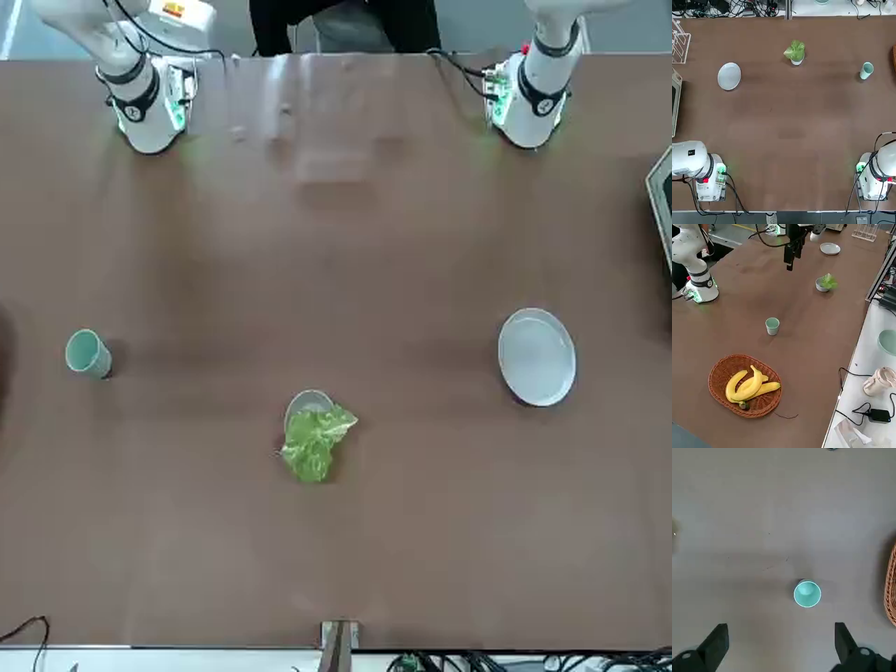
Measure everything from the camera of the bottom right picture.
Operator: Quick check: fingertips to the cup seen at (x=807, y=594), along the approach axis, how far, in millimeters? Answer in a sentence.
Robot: Looking down the gripper's axis, the fingertips are behind the cup seen at (x=807, y=594) by 421 mm.
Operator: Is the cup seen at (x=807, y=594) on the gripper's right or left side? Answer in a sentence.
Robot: Horizontally, the cup seen at (x=807, y=594) is offset from the gripper to the right.
